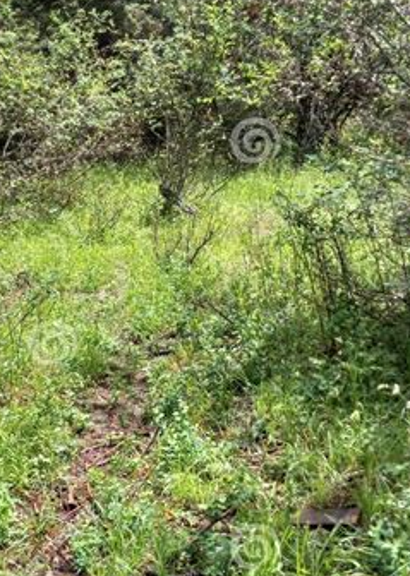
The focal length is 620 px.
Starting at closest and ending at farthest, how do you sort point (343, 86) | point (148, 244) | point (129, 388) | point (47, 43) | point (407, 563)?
point (407, 563) → point (129, 388) → point (343, 86) → point (148, 244) → point (47, 43)

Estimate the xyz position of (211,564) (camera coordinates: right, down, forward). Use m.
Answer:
(0.02, 0.90, 2.06)

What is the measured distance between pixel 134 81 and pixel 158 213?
2.55 m

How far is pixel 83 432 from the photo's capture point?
9.73 feet

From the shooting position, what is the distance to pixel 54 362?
3.37 meters

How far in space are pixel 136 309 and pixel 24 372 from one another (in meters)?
1.01

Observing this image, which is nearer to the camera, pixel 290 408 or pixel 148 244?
pixel 290 408

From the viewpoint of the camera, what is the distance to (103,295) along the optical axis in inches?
172

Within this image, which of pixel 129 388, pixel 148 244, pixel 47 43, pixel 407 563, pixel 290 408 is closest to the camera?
pixel 407 563

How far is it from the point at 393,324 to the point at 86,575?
197cm

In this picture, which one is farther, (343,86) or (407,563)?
(343,86)

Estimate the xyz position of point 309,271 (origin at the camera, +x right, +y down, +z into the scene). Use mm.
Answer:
(611, -103, 3702)

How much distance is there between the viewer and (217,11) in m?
6.30

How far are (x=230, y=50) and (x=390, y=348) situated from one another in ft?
14.2

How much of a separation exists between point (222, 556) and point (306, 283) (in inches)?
85.9

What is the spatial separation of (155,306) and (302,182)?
11.2 ft

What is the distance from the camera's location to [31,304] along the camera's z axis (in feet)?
13.0

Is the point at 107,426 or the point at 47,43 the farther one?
the point at 47,43

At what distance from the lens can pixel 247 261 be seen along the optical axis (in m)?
4.66

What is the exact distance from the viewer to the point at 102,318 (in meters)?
3.96

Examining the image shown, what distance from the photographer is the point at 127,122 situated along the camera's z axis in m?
7.67

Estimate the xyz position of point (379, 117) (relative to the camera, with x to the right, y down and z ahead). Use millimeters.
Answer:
(997, -984, 3584)

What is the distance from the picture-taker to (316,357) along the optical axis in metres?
3.26
